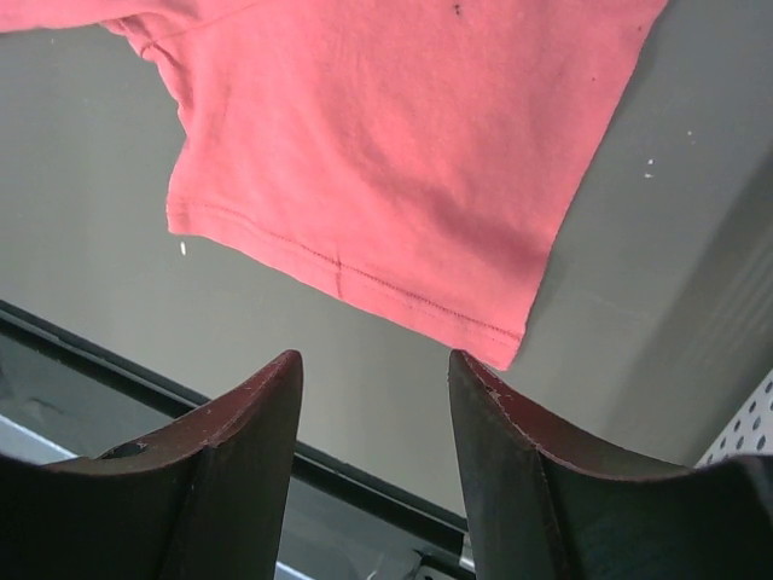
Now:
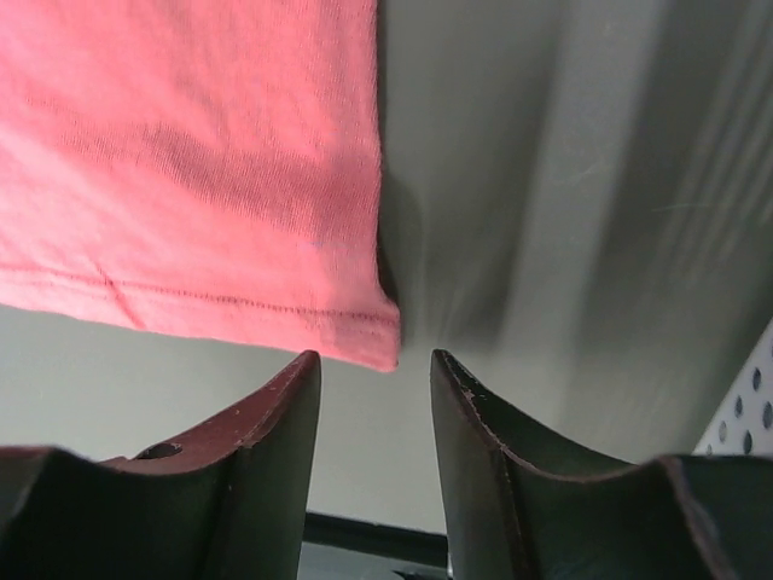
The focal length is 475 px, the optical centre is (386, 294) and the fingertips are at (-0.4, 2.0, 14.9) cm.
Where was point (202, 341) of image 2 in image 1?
[378, 318]
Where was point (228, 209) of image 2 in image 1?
[458, 244]
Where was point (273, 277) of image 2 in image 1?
[453, 289]
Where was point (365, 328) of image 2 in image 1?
[497, 338]
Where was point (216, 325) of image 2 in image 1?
[394, 310]
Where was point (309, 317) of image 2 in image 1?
[464, 321]
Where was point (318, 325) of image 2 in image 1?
[466, 328]
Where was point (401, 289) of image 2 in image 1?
[533, 320]
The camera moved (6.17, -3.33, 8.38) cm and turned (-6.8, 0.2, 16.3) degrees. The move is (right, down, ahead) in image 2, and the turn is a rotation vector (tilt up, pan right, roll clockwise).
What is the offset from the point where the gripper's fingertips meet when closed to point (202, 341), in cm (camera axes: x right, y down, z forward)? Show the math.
Same point in image 1: (378, 318)
Lens distortion: small
Without the rotation = (378, 318) rotated by (6.8, -0.2, -16.3) degrees = (375, 264)
Disparity in x = 375 − 202 = 173 px
Pixels from centre = 375 − 386 = -11 px
Depth = (focal length × move right − pixels from centre × move ahead) / disparity = (475 × 6.17 − (-11) × 8.38) / 173 = (2930.75 − (-92.18)) / 173 = 3022.93 / 173 = 17.5 cm
Right of the camera = (x − centre x) × depth / focal length = (202 − 386) × 17.5 / 475 = -6.8 cm
Down from the camera = (y − centre y) × depth / focal length = (341 − 294) × 17.5 / 475 = 1.7 cm
Offset = (right, down, depth) − fingertips = (-6.8, 1.7, 17.5) − (-0.4, 2.0, 14.9) = (-6.4, -0.3, 2.6) cm
Between the fingers? no
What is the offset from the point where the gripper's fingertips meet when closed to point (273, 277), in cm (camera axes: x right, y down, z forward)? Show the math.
Same point in image 1: (453, 289)
Lens distortion: small
Without the rotation = (453, 289) rotated by (6.8, -0.2, -16.3) degrees = (440, 214)
Disparity in x = 440 − 273 = 167 px
Pixels from centre = 440 − 386 = 54 px
Depth = (focal length × move right − pixels from centre × move ahead) / disparity = (475 × 6.17 − 54 × 8.38) / 167 = (2930.75 − 452.52) / 167 = 2478.23 / 167 = 14.8 cm
Right of the camera = (x − centre x) × depth / focal length = (273 − 386) × 14.8 / 475 = -3.5 cm
Down from the camera = (y − centre y) × depth / focal length = (277 − 294) × 14.8 / 475 = -0.5 cm
Offset = (right, down, depth) − fingertips = (-3.5, -0.5, 14.8) − (-0.4, 2.0, 14.9) = (-3.1, -2.5, -0.1) cm
Between the fingers? no
